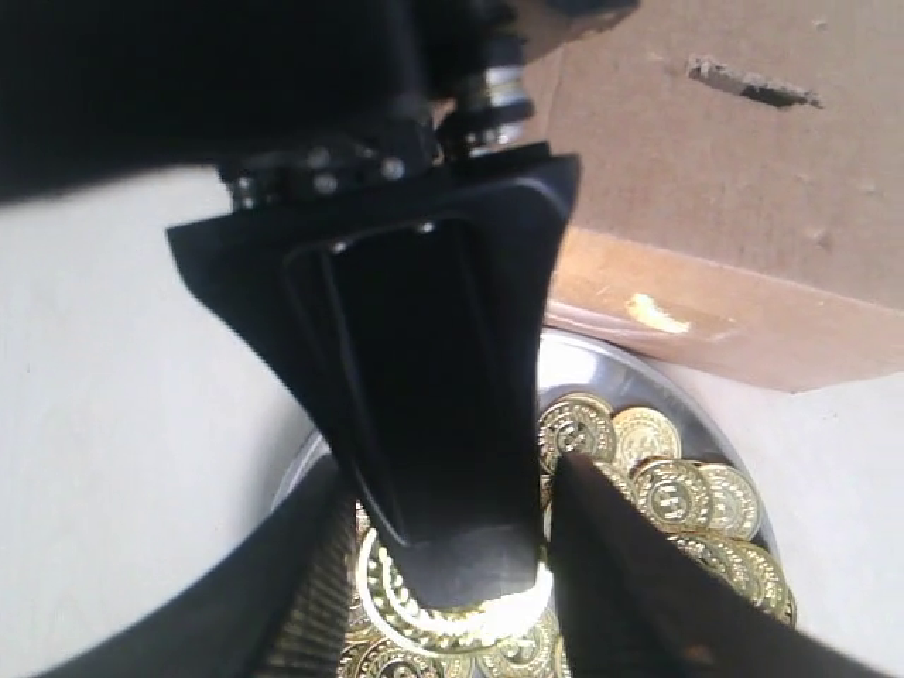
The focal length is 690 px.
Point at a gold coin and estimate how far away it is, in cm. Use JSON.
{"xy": [736, 502], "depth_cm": 28.5}
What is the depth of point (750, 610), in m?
0.073
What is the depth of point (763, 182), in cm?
21.9
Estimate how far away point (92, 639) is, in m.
0.256
